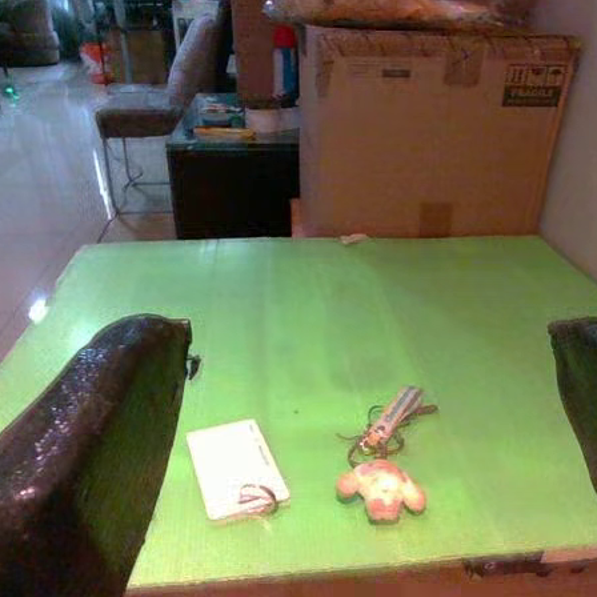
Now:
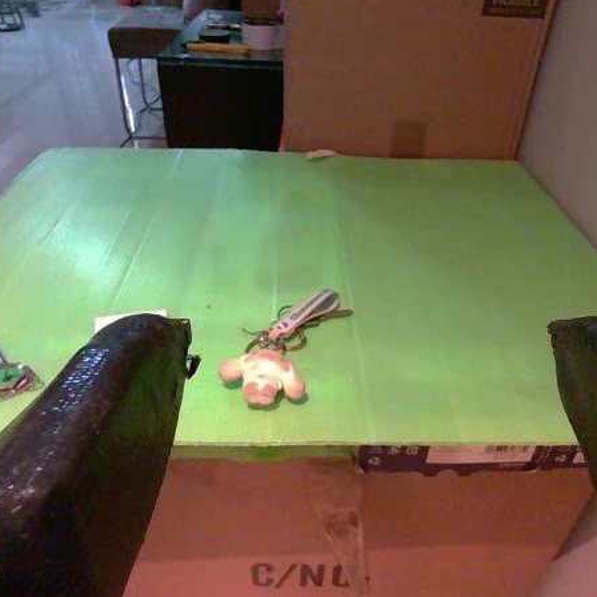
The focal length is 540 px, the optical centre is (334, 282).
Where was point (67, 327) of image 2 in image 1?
hidden
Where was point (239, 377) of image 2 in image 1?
[356, 492]
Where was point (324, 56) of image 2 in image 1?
[356, 147]
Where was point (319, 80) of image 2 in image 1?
[350, 169]
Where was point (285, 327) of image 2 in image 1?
[383, 430]
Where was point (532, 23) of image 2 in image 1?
[547, 111]
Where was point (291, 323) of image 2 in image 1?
[387, 425]
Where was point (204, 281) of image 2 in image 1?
[282, 384]
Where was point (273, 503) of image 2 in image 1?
out of view
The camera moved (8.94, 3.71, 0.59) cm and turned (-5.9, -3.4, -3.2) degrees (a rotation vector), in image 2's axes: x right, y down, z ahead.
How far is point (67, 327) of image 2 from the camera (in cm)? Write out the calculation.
Same point in image 1: hidden, so can't triangulate
Depth by eye ≈ 39.8 cm
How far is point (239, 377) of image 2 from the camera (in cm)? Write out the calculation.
Same point in image 1: (356, 492)
Lens distortion: small
Corrected for the turn = (356, 492) rotated by (5.9, 3.4, 3.2) degrees = (377, 433)
Parallax in x = 377 − 239 = 138 px
Pixels from centre = 377 − 334 = 43 px
Depth = (focal length × move right − pixels from centre × move ahead) / parallax = (540 × 8.94 − 43 × 0.59) / 138 = (4827.6 − 25.37) / 138 = 4802.23 / 138 = 34.8 cm
